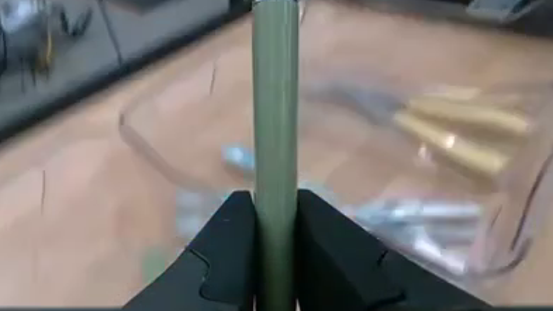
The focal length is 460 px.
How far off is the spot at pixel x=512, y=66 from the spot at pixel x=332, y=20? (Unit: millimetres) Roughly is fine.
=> 257 millimeters.
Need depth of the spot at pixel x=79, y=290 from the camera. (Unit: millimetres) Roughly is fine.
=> 316 millimeters.
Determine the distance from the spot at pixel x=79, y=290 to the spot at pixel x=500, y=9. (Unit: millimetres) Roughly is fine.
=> 606 millimeters.
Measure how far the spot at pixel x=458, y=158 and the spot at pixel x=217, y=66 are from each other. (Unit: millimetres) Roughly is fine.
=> 313 millimeters.
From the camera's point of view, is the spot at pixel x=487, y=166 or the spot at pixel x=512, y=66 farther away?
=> The spot at pixel x=512, y=66.
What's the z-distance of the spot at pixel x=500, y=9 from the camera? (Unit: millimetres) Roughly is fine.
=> 625 millimeters.
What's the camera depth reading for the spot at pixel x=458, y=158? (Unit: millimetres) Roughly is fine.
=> 425 millimeters.
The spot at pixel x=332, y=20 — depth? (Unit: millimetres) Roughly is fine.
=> 702 millimeters.
